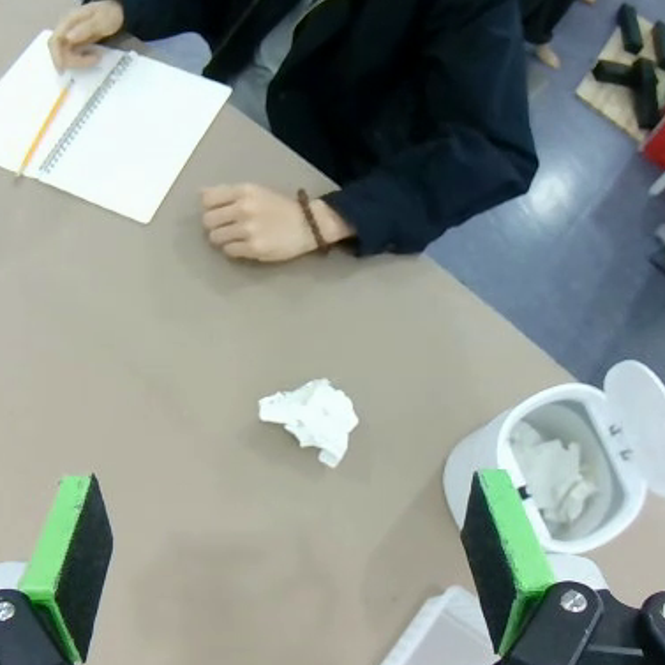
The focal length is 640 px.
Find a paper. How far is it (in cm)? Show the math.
Location: (316, 413)
Opposite edges: (281, 391), (348, 438)
Size in pixels = sqrt((348 - 281)^2 + (438 - 391)^2) = 82 px
Actual size: about 7.3 cm
Distance from the camera = focal length * actual size / size in pixels = 640 * 7.3 / 82 = 57.0 cm
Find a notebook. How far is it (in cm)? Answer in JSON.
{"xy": [133, 119], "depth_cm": 68.2}
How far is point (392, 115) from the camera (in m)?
0.769
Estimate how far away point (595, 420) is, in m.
0.516
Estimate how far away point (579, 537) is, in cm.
49.7
